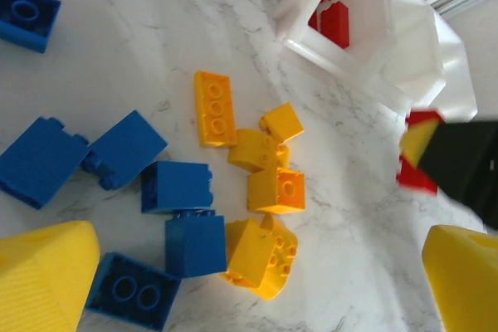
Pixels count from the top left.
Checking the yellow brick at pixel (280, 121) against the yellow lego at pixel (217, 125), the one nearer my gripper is the yellow lego.
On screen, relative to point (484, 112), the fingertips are lower.
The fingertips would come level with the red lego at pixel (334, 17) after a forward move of 36cm.
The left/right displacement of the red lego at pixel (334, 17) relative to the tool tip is 9cm to the right.
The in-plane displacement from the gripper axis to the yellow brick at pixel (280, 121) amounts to 2cm to the right and 6cm down.
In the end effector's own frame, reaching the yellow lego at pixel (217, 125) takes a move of 4cm to the left, 5cm down and 18cm forward.
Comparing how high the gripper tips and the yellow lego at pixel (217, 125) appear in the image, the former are lower.
